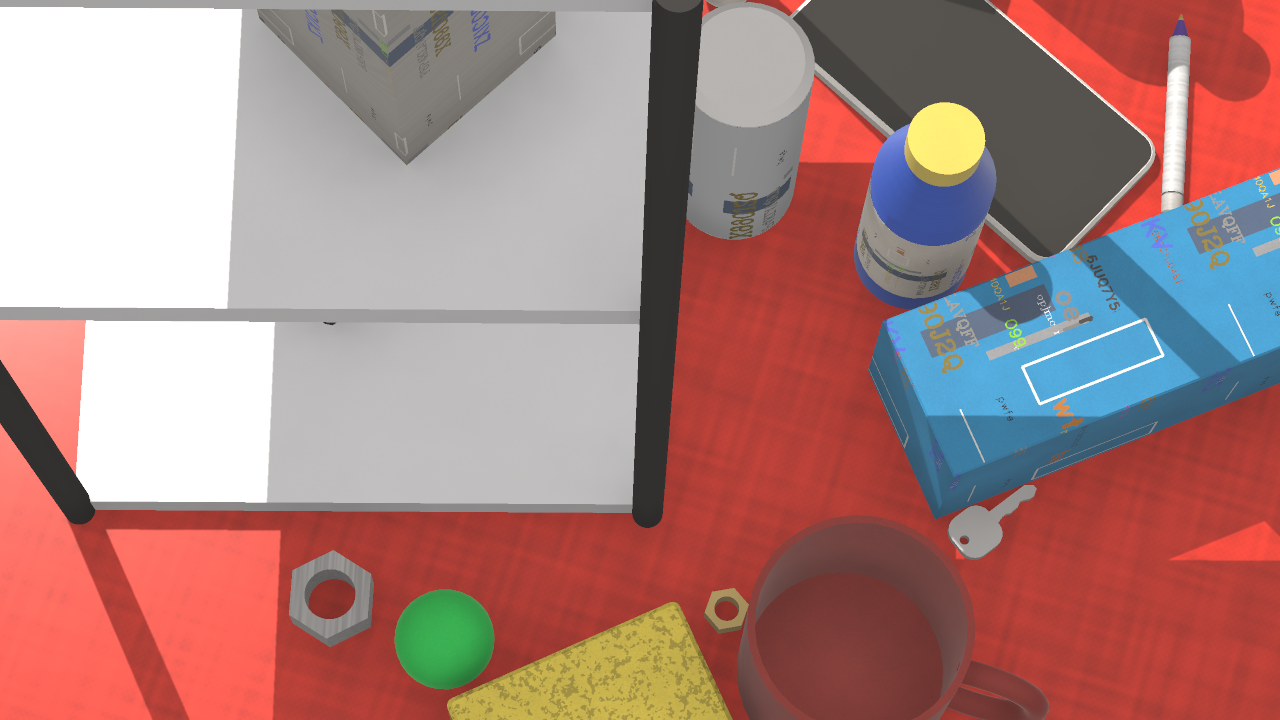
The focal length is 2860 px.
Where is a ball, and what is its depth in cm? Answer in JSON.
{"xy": [444, 639], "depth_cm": 113.6}
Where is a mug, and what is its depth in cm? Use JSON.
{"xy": [868, 632], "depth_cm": 117.6}
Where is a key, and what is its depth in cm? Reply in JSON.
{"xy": [984, 525], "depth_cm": 119.0}
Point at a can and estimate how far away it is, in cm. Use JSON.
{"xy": [748, 119], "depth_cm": 110.6}
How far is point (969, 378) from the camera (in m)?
1.143
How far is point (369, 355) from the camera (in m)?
1.199
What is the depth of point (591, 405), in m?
1.194
